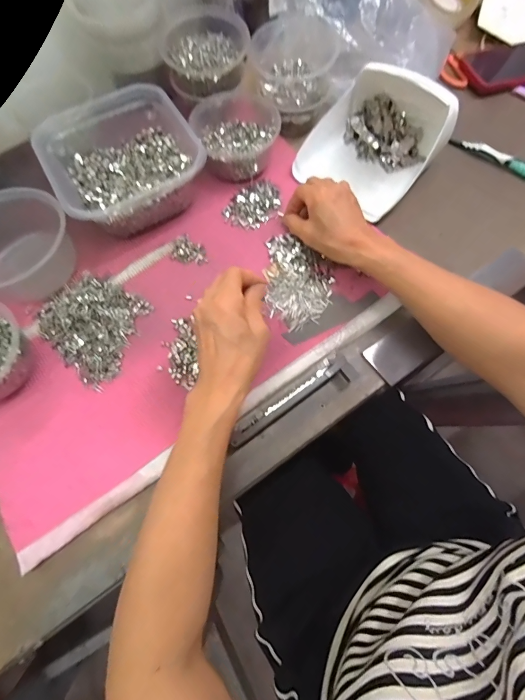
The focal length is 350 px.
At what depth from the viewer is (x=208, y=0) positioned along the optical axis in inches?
19.39

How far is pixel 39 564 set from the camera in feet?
1.076

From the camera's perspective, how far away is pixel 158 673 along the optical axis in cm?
22.4

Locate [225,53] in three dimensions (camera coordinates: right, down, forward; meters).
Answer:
(-0.049, -0.395, 0.467)

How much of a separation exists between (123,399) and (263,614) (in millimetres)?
347

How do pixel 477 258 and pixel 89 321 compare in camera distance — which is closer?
pixel 89 321

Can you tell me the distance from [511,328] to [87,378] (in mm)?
430

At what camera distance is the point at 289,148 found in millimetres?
501

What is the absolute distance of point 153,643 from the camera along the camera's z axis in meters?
0.233

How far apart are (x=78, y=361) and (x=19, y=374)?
0.186ft

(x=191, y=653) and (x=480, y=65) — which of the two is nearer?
(x=191, y=653)

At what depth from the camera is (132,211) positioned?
0.412 meters

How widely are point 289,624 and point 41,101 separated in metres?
0.779

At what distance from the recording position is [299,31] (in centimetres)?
49.0

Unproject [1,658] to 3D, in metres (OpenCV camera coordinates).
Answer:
(-0.234, 0.275, 0.313)

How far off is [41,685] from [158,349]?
0.824m

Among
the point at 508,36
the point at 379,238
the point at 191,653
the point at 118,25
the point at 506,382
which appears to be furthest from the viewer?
the point at 508,36

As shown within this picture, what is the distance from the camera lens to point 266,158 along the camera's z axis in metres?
0.483

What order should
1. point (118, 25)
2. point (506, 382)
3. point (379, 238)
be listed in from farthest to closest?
point (118, 25) → point (379, 238) → point (506, 382)

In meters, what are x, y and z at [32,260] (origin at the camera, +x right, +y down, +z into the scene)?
(-0.291, -0.113, 0.442)

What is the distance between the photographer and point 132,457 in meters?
0.360

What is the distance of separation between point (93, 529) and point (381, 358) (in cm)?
34.8

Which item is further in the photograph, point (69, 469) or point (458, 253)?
point (458, 253)
